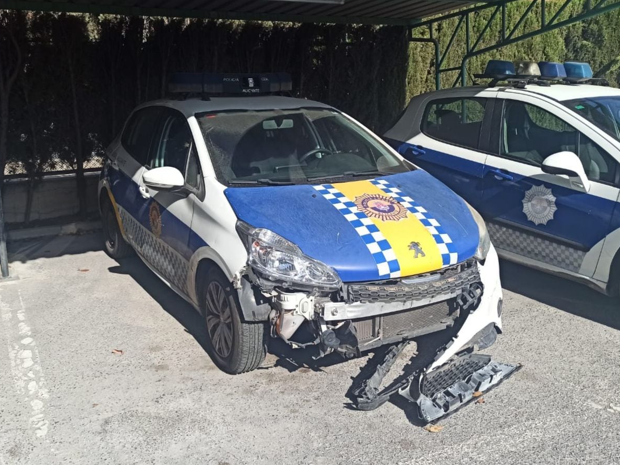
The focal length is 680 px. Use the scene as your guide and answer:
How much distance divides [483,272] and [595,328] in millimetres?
1385

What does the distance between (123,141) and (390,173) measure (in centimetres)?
255

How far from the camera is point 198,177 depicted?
178 inches

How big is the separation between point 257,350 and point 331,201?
104 cm

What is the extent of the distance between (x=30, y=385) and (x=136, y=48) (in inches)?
196

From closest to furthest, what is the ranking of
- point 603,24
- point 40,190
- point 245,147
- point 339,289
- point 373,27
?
point 339,289
point 245,147
point 40,190
point 373,27
point 603,24

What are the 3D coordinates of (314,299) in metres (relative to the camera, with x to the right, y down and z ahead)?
(0.03, 0.37, 3.70)

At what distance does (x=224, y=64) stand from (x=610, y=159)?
5.28 metres

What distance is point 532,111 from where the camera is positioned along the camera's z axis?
5.60 metres

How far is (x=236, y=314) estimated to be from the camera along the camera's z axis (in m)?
3.94

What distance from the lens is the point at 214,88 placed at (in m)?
5.72

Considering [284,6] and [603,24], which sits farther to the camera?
[603,24]

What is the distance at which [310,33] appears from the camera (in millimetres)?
9094

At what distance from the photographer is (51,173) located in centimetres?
789

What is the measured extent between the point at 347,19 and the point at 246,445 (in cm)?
694

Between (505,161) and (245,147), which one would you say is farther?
(505,161)

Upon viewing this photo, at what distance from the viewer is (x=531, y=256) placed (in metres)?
5.39

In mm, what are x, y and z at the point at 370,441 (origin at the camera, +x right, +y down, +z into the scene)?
(320, 1098, 3554)

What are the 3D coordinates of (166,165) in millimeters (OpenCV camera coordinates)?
(-1079, -503, 5082)

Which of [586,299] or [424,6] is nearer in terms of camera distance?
[586,299]

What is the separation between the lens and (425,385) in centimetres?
394

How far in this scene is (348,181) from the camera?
15.2 feet

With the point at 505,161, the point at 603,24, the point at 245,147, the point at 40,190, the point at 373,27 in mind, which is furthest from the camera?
the point at 603,24
